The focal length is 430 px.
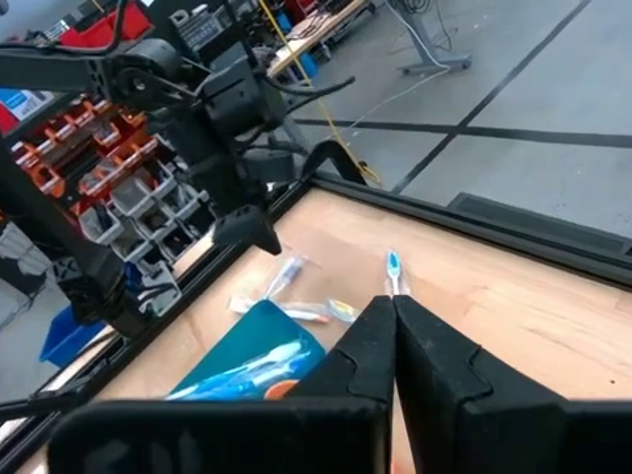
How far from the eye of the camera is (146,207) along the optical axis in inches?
84.34

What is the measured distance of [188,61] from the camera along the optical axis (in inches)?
18.31

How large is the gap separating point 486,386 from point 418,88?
3.201 meters

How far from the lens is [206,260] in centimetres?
75.6

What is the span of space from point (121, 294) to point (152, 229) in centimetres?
164.6

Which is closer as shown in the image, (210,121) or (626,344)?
(626,344)

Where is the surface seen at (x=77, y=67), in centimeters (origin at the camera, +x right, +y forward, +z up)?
(-23.6, 43.9, 16.8)

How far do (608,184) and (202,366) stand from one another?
61.50 inches

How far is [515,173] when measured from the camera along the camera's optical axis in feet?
5.799

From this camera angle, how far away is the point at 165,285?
2.387ft

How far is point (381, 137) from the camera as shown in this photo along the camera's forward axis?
2.761 m

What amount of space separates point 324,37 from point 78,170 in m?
1.409

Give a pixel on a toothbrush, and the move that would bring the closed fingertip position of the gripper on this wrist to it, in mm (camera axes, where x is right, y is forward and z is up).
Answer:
(394, 269), offset (68, 358, -16)

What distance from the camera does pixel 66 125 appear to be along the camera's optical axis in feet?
6.446

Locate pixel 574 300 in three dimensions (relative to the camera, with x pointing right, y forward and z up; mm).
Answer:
(208, 327, -51)

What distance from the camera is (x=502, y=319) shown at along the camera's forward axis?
1.167 ft

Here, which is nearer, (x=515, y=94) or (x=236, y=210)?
(x=236, y=210)
